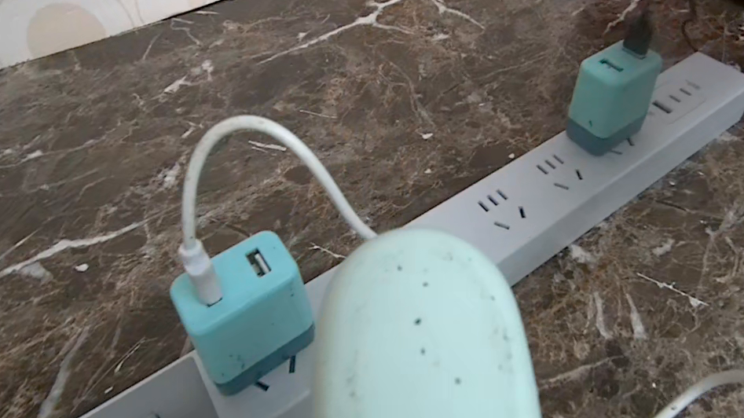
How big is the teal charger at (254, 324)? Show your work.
True size ≈ 4.8 cm
Edge pixels: (218, 254), (276, 367)
Apparent size = √((276 - 218)² + (367 - 254)²) = 127 px
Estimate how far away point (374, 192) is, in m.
0.31
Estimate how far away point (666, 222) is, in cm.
29.9
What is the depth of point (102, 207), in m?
0.30
